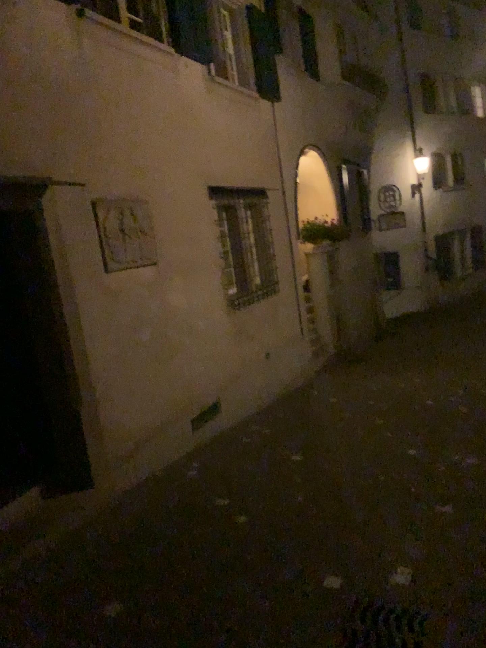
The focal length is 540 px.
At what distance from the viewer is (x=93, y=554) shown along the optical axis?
11.1 ft

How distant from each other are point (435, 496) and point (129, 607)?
227cm

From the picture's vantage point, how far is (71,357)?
4.07 meters

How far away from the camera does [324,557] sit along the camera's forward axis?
3.18 m

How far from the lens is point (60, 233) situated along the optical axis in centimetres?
403

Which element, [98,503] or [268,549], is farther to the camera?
[98,503]

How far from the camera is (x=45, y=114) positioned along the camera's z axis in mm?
3963

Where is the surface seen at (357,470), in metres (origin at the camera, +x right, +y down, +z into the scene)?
(0.96, 1.28, 4.52)

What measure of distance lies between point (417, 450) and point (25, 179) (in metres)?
3.90

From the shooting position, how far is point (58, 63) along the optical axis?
4.13 metres

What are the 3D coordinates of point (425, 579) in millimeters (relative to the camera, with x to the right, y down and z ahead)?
(971, 1392, 2873)

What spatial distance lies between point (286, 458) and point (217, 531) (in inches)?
56.6

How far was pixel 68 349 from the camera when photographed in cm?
406

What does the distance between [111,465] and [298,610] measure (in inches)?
88.3

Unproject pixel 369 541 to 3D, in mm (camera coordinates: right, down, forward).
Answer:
(783, 1378, 3326)

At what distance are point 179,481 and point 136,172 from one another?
2.76 metres

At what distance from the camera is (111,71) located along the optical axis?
472 cm

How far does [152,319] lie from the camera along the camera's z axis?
4.98 meters

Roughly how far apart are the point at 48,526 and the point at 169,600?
1.28m
